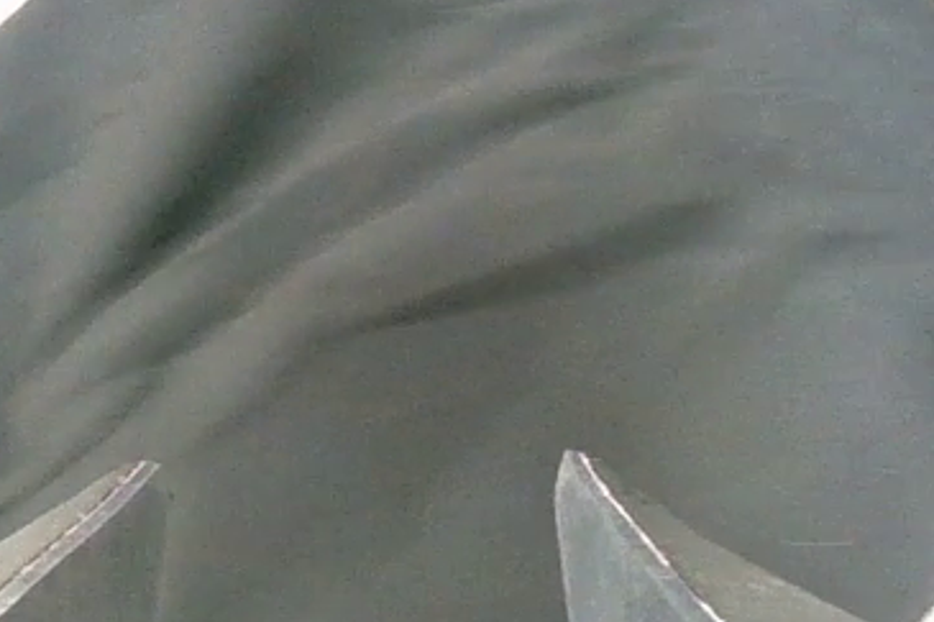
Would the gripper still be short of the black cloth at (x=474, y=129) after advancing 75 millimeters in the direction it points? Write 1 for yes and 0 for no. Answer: 1
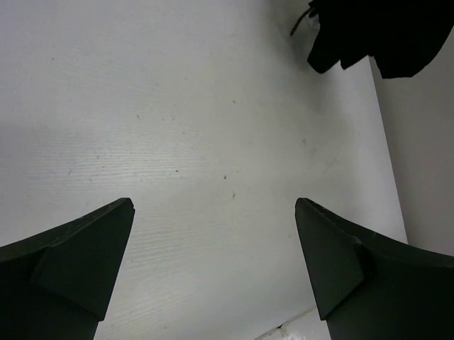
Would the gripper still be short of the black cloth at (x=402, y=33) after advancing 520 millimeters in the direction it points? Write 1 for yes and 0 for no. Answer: 0
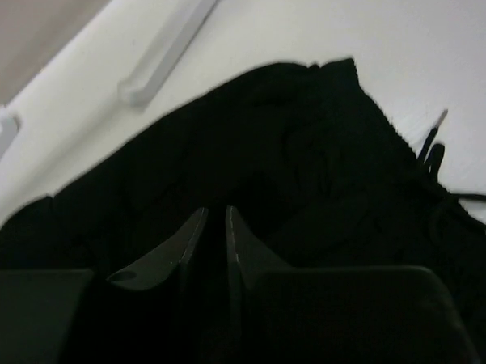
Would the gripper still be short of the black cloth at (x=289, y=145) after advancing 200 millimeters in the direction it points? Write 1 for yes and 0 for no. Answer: 0
